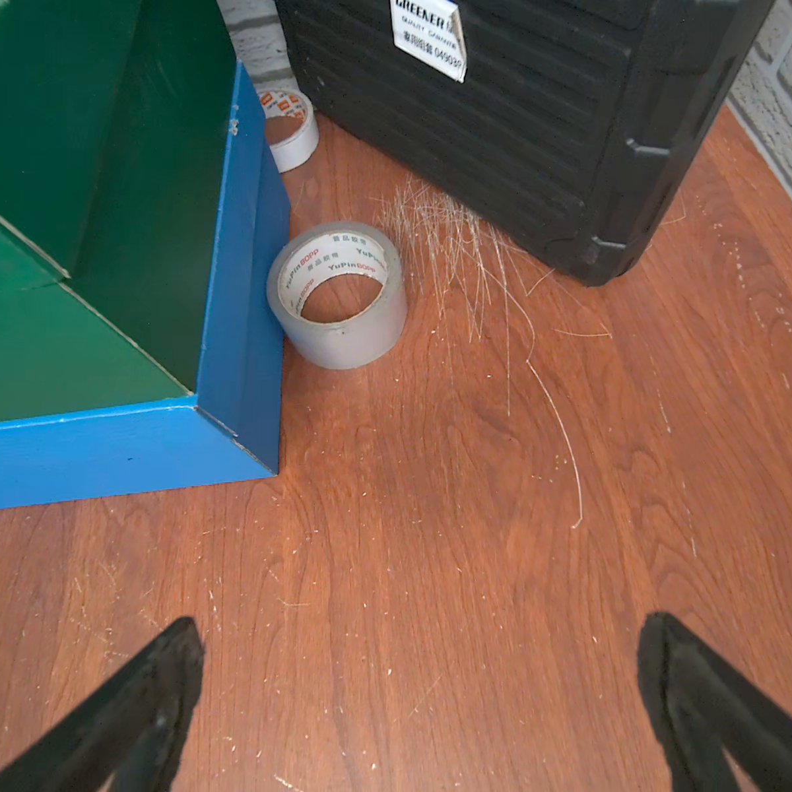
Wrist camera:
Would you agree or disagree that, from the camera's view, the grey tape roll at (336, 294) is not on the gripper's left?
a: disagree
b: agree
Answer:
a
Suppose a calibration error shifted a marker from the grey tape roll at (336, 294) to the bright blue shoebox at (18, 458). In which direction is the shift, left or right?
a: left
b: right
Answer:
a
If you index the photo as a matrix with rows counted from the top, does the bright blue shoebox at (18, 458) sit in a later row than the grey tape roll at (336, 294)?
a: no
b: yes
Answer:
b
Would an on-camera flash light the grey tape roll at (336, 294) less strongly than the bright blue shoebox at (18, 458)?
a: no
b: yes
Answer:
b
